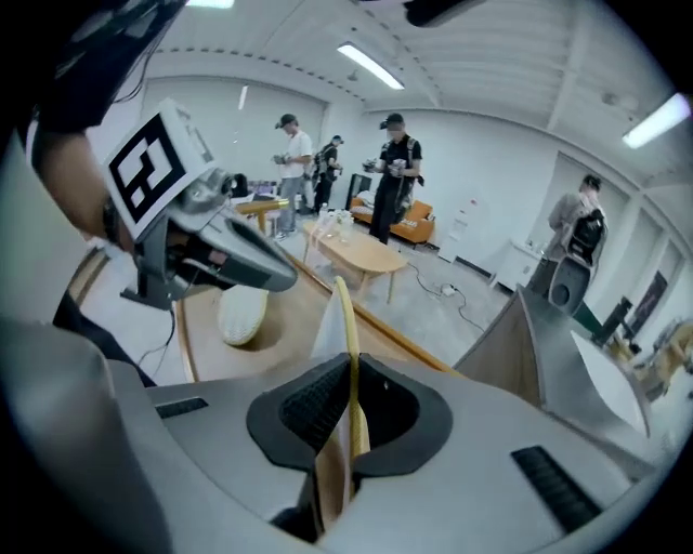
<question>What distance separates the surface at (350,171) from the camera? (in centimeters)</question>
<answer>The camera is 365.6 cm from the surface at (350,171).</answer>
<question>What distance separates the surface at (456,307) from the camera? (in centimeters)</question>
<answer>The camera is 154.1 cm from the surface at (456,307).</answer>
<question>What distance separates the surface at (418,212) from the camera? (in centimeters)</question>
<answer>The camera is 287.4 cm from the surface at (418,212).</answer>
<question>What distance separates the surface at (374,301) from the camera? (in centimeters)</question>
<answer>The camera is 143.7 cm from the surface at (374,301).</answer>
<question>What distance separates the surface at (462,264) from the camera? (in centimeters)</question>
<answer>The camera is 267.0 cm from the surface at (462,264).</answer>
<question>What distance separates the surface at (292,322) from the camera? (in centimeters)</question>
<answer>The camera is 27.8 cm from the surface at (292,322).</answer>
